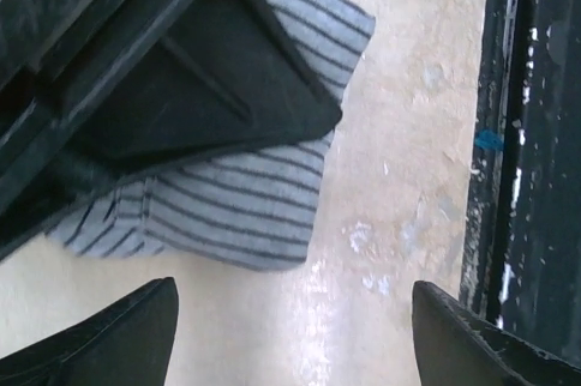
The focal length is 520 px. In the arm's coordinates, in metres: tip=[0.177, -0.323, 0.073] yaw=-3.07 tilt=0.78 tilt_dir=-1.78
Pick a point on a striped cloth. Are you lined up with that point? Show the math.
Striped cloth: at (225, 209)
Going straight down, the gripper lands at: (273, 269)
Gap right in the picture ≈ -0.017 m
Gap up in the picture ≈ 0.021 m
Picture right, in the arm's axes = (cos(yaw), sin(yaw)) = (cos(-3.07), sin(-3.07)) = (-0.997, -0.072)
Picture up, in the arm's axes = (-sin(yaw), cos(yaw)) = (0.072, -0.997)
Move = gap right × picture right + gap up × picture up = -0.017 × (-0.997, -0.072) + 0.021 × (0.072, -0.997) = (0.018, -0.020) m
Goal = tip + move = (0.177, -0.323) + (0.018, -0.020) = (0.195, -0.343) m
Length of the move = √(0.018² + (-0.020)²) = 0.027 m
Lined up (within 0.02 m)? 0.027 ≥ 0.02, so no
